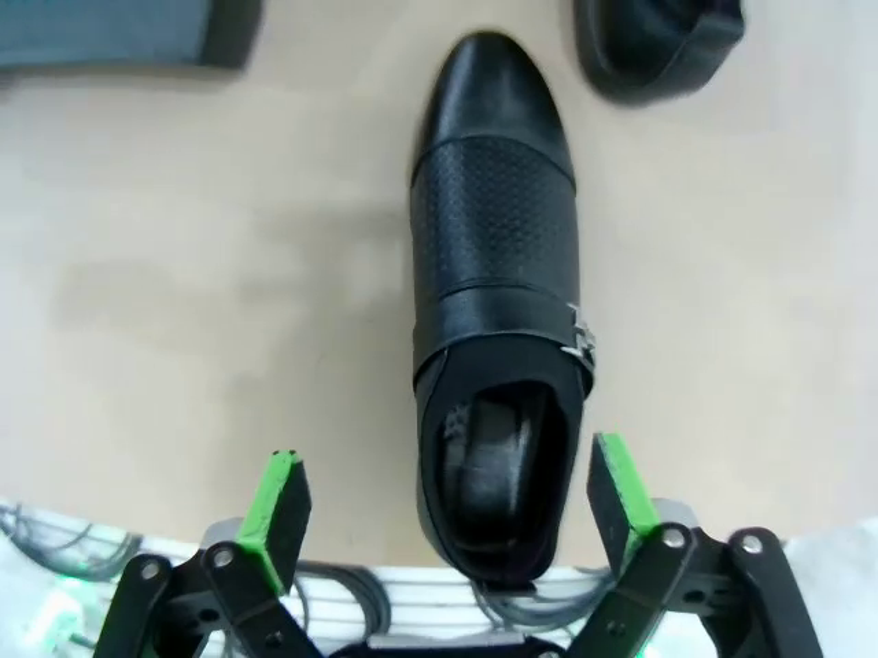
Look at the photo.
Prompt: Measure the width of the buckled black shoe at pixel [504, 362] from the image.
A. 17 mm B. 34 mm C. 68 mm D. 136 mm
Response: C. 68 mm

